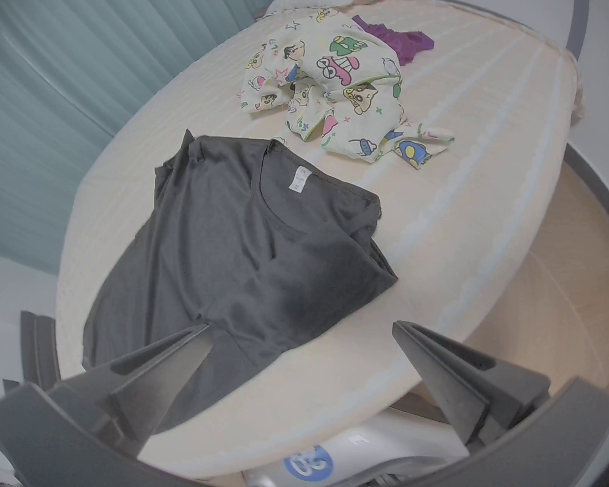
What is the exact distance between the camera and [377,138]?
7.19 inches

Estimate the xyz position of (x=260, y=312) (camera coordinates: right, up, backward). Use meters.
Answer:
(-0.042, -0.066, -0.183)

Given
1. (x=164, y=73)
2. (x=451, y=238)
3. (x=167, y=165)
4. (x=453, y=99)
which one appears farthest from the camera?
(x=164, y=73)

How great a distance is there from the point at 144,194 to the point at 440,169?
1.738 ft

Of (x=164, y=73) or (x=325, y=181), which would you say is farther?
(x=164, y=73)

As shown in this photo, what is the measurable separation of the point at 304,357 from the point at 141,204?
1.408 ft

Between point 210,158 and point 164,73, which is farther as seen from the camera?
point 164,73

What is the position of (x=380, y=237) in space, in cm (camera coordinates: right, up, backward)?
(7.3, 0.5, -18.5)

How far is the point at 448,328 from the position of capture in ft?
0.47

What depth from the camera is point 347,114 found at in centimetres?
19.9

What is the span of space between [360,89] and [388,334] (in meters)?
0.24

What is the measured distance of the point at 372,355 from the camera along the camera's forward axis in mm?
155

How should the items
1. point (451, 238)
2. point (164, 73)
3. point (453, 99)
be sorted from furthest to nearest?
1. point (164, 73)
2. point (453, 99)
3. point (451, 238)

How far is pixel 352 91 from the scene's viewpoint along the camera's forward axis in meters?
0.17

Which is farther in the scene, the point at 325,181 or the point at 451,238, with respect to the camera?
the point at 325,181

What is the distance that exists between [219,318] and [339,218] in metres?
0.16

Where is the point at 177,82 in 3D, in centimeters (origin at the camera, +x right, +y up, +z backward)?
(-58.5, 73.1, -62.9)

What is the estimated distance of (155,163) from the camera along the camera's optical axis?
37.8 centimetres

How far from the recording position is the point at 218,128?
336 mm

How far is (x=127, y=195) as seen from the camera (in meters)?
0.38

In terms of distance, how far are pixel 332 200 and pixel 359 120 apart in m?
0.10

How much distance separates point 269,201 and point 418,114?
0.24 meters

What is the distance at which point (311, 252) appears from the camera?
0.18 meters
